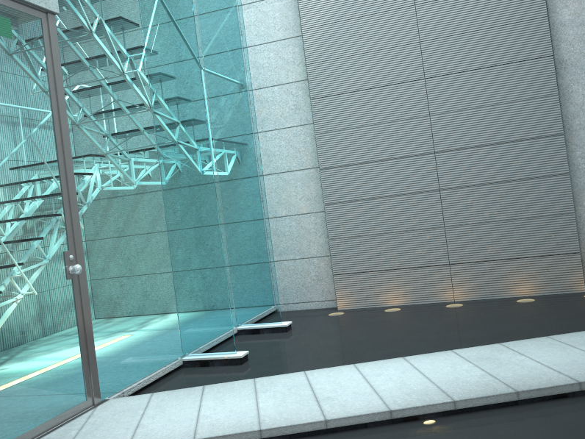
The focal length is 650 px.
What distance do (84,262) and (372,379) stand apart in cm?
158

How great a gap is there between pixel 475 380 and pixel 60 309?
1987mm

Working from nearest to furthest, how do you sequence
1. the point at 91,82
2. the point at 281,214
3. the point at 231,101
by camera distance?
1. the point at 91,82
2. the point at 231,101
3. the point at 281,214

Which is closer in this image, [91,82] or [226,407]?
[226,407]

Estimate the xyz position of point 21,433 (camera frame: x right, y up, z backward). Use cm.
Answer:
(-118, -93, -284)

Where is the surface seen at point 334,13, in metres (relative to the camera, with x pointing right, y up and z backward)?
(0.37, 1.79, -5.60)

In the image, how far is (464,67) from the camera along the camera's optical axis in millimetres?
5312

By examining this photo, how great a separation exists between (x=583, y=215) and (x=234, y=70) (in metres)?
3.02

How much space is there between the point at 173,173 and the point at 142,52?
83 cm

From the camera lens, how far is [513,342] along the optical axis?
3.60m

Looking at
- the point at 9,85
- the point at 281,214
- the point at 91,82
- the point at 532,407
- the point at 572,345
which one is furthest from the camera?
the point at 281,214

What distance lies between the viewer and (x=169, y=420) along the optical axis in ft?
9.68

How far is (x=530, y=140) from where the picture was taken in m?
5.19

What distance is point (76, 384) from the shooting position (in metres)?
3.23

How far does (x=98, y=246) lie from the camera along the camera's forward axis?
3518 mm

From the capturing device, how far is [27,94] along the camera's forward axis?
3101 mm

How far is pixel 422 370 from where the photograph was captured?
10.7 feet

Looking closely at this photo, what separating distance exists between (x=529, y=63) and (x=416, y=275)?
193 cm

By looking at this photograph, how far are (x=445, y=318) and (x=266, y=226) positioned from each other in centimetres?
150

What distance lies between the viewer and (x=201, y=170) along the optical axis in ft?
13.7

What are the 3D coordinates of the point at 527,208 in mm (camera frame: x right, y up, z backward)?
(1867, 90, -5235)

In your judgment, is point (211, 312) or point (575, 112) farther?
point (575, 112)
